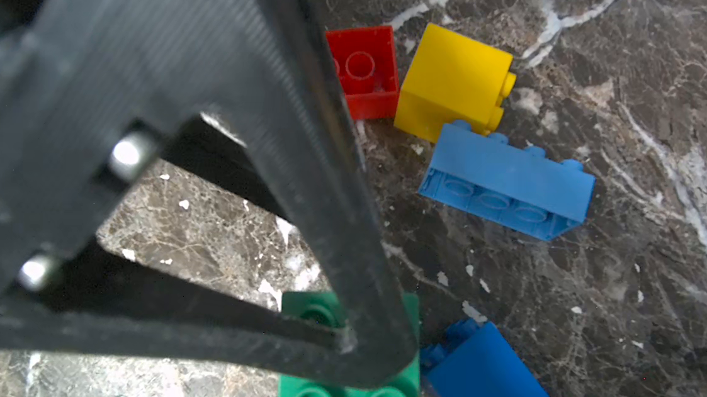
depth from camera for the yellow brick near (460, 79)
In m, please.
That's 0.177 meters.
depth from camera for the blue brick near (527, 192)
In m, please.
That's 0.168 meters.
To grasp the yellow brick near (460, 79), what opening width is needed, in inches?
roughly 1.7 inches
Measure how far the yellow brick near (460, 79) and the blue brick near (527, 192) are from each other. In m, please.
Straight line: 0.052 meters.
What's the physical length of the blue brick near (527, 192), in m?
Maybe 0.063 meters.
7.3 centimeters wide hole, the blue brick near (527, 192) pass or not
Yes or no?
yes
